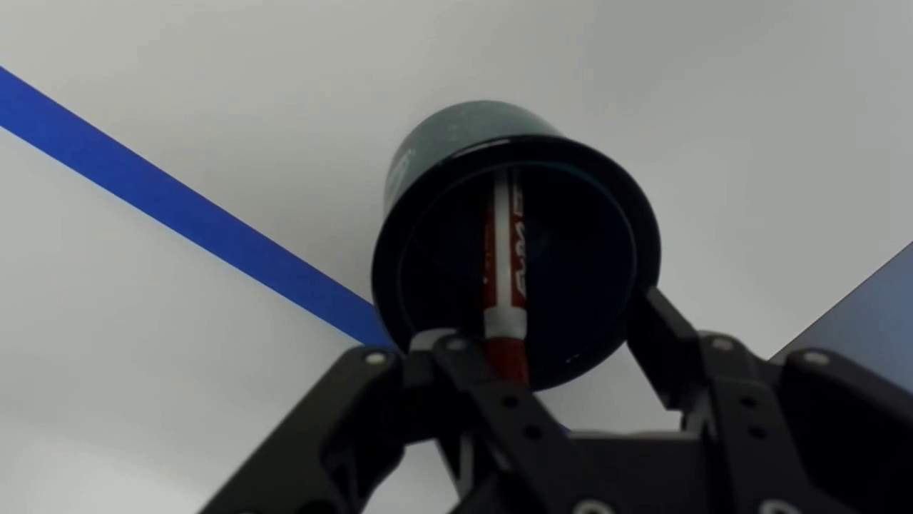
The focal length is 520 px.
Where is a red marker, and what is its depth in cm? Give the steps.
Position in the image: (505, 229)
Endpoints: (483, 277), (524, 276)
Size in pixels = √((524 − 483)² + (277 − 276)²) = 41 px
True size ≈ 1.6 cm
Depth = focal length × true size ÷ size in pixels = 520 × 1.6 ÷ 41 = 20.3 cm
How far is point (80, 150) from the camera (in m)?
0.235
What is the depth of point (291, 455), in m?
0.088
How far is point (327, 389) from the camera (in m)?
0.106
